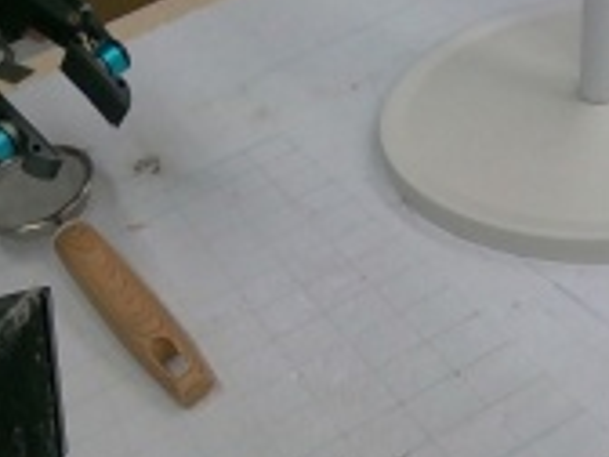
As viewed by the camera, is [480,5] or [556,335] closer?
[556,335]

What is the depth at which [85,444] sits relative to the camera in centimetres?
29.5

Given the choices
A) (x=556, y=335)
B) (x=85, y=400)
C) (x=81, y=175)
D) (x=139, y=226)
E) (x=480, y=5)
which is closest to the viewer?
(x=556, y=335)

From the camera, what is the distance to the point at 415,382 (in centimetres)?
28.6

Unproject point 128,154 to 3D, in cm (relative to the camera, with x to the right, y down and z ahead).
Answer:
(-10.3, -4.3, 46.0)

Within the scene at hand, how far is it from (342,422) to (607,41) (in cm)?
20.6

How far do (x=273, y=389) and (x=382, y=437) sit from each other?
48 mm

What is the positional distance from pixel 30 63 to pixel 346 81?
298 millimetres

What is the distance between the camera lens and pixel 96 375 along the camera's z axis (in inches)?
12.74

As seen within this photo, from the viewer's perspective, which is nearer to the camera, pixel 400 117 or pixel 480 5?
pixel 400 117

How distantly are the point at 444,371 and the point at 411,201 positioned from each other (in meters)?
0.099

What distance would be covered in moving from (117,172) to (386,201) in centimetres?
16.4

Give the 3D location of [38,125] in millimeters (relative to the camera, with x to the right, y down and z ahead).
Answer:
(-176, -68, 518)

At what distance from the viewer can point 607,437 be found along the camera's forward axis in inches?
9.95

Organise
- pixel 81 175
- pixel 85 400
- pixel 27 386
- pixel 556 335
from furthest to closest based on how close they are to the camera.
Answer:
pixel 81 175
pixel 85 400
pixel 556 335
pixel 27 386

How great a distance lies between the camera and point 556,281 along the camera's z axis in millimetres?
311

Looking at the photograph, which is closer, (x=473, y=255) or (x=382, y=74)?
(x=473, y=255)

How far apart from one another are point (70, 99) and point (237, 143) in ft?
0.518

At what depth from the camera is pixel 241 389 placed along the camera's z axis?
30.1cm

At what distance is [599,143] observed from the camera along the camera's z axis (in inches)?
13.91

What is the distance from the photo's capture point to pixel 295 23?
544mm

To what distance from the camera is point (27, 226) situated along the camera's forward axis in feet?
1.366

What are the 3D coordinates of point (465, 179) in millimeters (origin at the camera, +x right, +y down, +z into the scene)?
(70, -21, 355)
